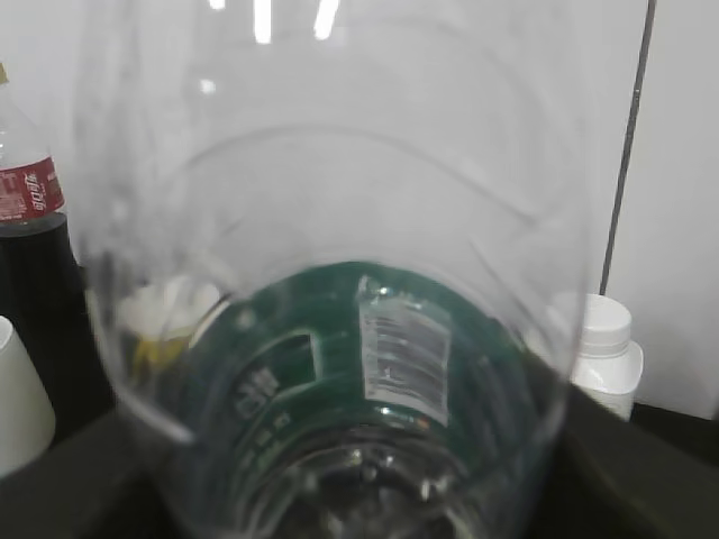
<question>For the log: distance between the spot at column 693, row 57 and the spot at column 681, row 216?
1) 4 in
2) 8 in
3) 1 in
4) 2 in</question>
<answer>1) 4 in</answer>
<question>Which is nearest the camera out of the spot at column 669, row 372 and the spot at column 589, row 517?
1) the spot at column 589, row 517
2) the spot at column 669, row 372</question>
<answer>1) the spot at column 589, row 517</answer>
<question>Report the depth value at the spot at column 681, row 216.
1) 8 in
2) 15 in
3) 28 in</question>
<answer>2) 15 in</answer>
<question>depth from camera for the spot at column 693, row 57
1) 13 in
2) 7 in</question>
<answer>1) 13 in</answer>
